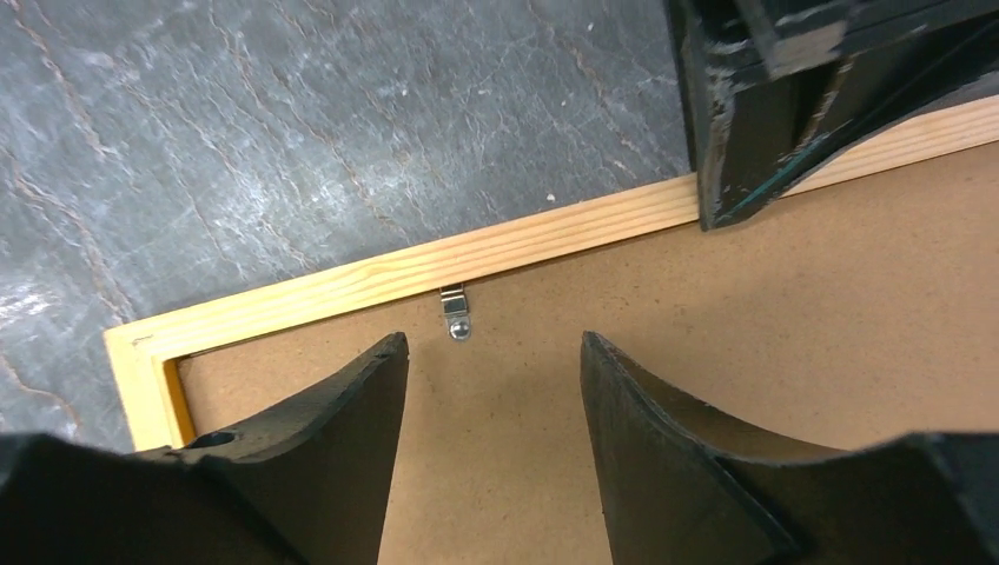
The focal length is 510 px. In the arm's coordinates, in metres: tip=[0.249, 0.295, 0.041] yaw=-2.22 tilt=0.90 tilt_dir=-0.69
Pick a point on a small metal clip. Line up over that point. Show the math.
Small metal clip: at (452, 293)
Spot straight below the gripper: (490, 336)
Error right in the image ≈ -0.013 m
Error up in the image ≈ 0.014 m
Image right, in the arm's axes = (cos(yaw), sin(yaw)) = (cos(-2.22), sin(-2.22)) = (-0.605, -0.797)
Image up, in the arm's axes = (-sin(yaw), cos(yaw)) = (0.797, -0.605)
Move = error right · image right + error up · image up = -0.013 · (-0.605, -0.797) + 0.014 · (0.797, -0.605) = (0.019, 0.002) m
New position = tip + move = (0.249, 0.295) + (0.019, 0.002) = (0.268, 0.297) m
Distance to move = √(0.019² + 0.002²) = 0.019 m
Lined up before moving (within 0.02 m)? 0.019 < 0.02, so yes
